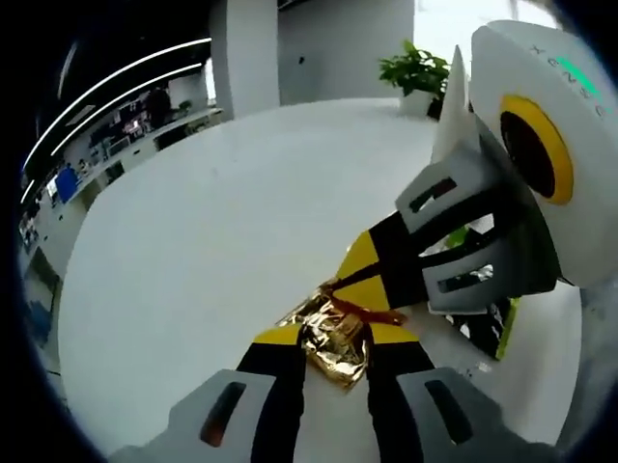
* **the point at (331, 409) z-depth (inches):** 3
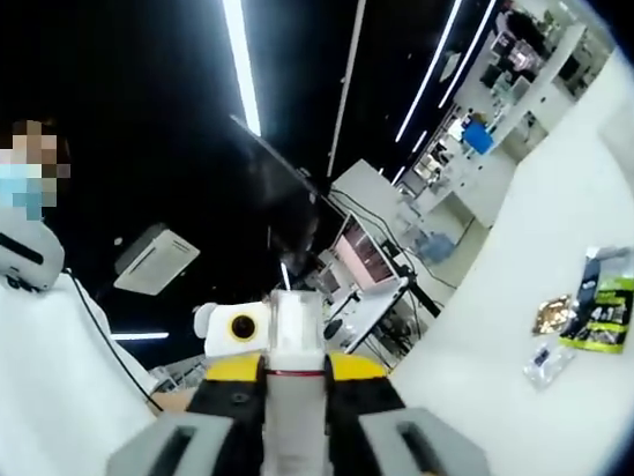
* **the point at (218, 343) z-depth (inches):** 7
